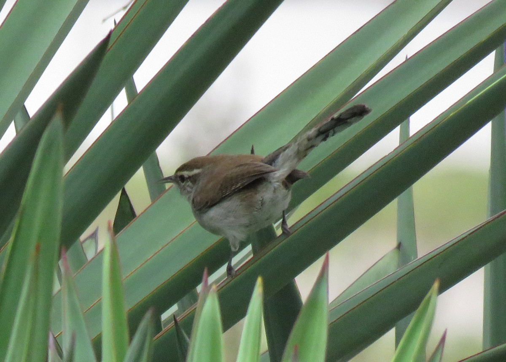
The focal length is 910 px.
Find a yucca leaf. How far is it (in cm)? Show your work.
Position in the image: (405, 231)
Opposite edges: (397, 344), (407, 120)
Size in the image = √((407 − 397)² + (344 − 120)²) = 224 px
Physical size ≈ 12.2 cm
Distance from the camera = focal length × physical size ÷ size in the image = 910 × 12.2 ÷ 224 = 49.6 cm
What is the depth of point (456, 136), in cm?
37.7
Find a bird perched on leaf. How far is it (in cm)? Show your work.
Position in the image: (251, 183)
Opposite edges: (195, 216), (370, 110)
Size in the image = √((370 − 195)² + (216 − 110)²) = 205 px
Physical size ≈ 12.3 cm
Distance from the camera = focal length × physical size ÷ size in the image = 910 × 12.3 ÷ 205 = 54.6 cm
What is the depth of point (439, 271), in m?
0.38
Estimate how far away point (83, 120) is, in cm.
38.3
